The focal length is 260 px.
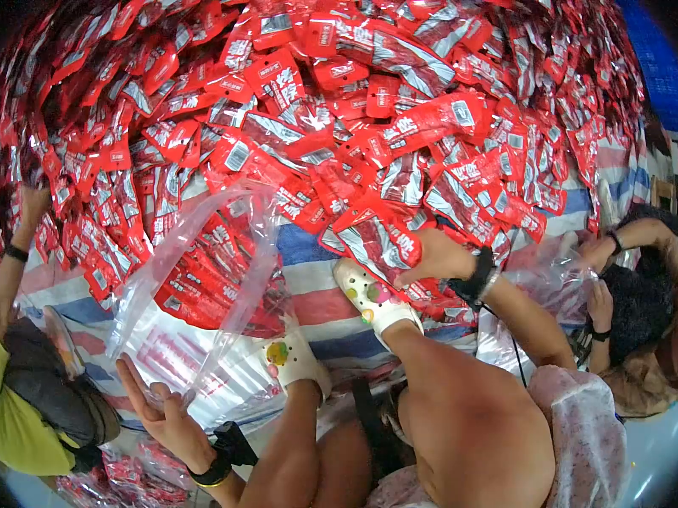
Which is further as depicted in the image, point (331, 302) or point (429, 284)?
point (331, 302)

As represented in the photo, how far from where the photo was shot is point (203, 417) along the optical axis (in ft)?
1.805

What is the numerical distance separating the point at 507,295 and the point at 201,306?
44.5 cm

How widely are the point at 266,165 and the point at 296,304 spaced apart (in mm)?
277

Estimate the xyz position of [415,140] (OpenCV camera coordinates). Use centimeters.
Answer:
(12.7, -19.1, 39.3)

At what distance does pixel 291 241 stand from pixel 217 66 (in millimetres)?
347

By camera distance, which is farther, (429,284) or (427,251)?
(429,284)

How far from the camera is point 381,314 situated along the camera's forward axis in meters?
0.445

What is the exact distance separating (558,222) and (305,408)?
2.715ft

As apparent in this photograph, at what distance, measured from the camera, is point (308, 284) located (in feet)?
1.666

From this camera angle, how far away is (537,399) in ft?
0.545

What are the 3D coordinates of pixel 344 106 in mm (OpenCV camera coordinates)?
(10, -252, 392)

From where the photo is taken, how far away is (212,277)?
0.399 meters

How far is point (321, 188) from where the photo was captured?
0.420 meters

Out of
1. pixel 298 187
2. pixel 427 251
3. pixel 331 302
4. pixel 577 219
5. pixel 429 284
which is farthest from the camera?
pixel 577 219

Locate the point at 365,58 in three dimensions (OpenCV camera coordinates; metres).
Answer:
(0.040, -0.293, 0.307)

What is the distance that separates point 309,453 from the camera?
11.40 inches

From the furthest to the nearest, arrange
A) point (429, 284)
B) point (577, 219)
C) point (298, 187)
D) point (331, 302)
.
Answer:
point (577, 219), point (331, 302), point (298, 187), point (429, 284)

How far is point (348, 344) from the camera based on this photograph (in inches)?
21.88

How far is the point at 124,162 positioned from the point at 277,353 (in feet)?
1.458

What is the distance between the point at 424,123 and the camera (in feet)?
1.228

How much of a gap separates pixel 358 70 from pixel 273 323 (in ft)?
1.396

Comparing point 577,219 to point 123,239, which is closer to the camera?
point 123,239
